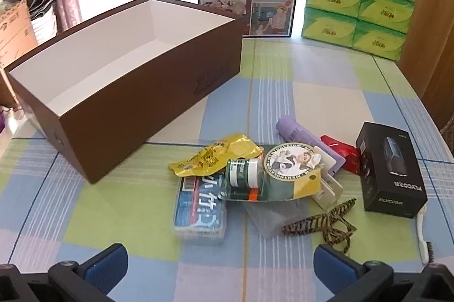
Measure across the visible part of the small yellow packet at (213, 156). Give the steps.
Actual span ≈ 10.2 cm
Opposite edges: (175, 172), (252, 142)
Span in the image = √((252 - 175)² + (172 - 142)²) = 83 px
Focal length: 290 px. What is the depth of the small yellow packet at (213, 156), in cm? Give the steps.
Distance = focal length × actual span / span in the image = 290 × 10.2 / 83 = 35.6 cm
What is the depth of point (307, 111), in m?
0.443
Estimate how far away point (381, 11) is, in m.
0.499
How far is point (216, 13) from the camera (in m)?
0.442
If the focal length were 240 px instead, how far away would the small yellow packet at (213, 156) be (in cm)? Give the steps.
Distance = focal length × actual span / span in the image = 240 × 10.2 / 83 = 29.5 cm
